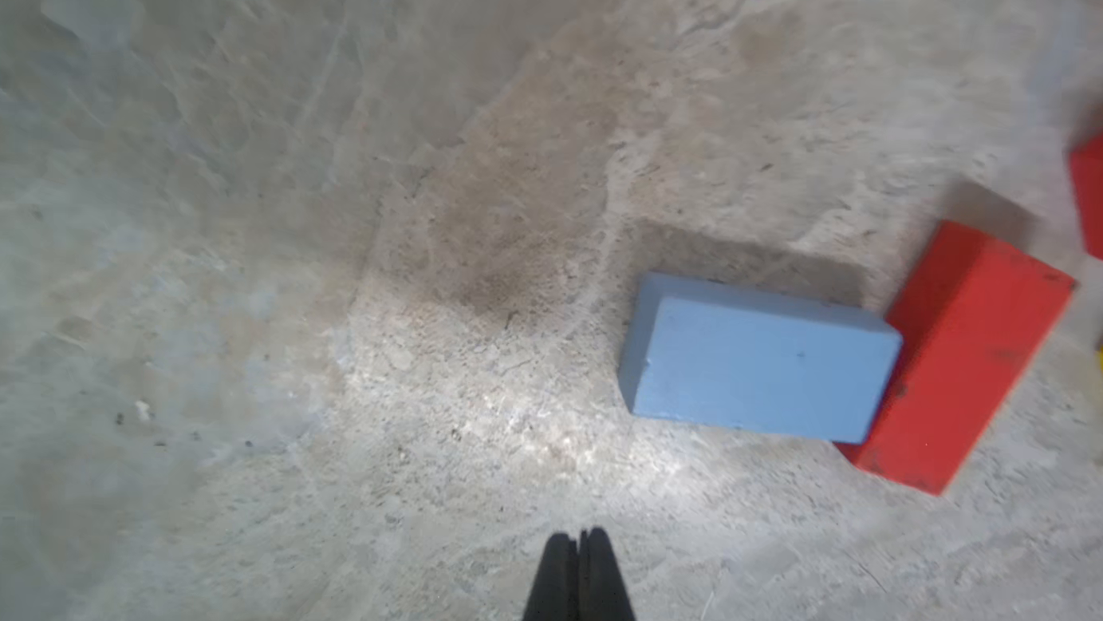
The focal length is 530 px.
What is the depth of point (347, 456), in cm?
12.8
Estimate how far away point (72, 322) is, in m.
0.111
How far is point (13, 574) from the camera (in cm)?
12.5
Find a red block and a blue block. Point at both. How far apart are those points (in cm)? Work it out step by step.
Red block: pixel (982, 300), depth ≈ 12.2 cm
Blue block: pixel (754, 360), depth ≈ 11.8 cm
Gap across the image ≈ 5.5 cm
Depth gap = 12.2 - 11.8 = 0.4 cm
Straight-line distance = sqrt(gap across the image^2 + depth gap^2) = sqrt(5.5^2 + 0.4^2) = 5.5 cm
